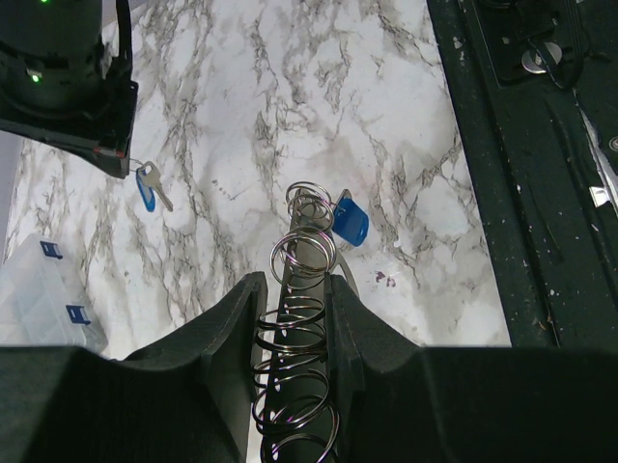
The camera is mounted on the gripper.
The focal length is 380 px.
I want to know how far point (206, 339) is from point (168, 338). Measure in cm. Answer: Looks like 0.9 centimetres.
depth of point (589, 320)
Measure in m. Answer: It's roughly 0.270 metres from the lens.
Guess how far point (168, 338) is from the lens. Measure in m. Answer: The camera is 0.085 metres from point (168, 338).
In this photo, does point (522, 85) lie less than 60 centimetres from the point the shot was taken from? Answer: Yes
